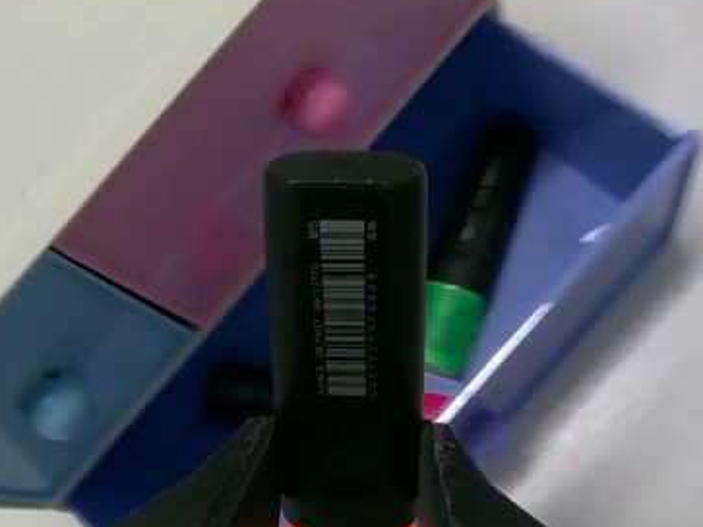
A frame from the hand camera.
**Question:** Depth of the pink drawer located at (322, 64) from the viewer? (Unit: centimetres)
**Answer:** 21.3 centimetres

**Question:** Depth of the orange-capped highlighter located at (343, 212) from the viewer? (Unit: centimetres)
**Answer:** 11.3 centimetres

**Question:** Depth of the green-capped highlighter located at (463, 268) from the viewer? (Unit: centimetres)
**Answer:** 29.7 centimetres

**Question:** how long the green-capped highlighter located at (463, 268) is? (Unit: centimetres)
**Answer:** 11.1 centimetres

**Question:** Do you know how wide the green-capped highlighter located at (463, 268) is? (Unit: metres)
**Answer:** 0.027 metres

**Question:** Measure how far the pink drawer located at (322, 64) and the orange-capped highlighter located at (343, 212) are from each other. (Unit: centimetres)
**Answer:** 11.7 centimetres

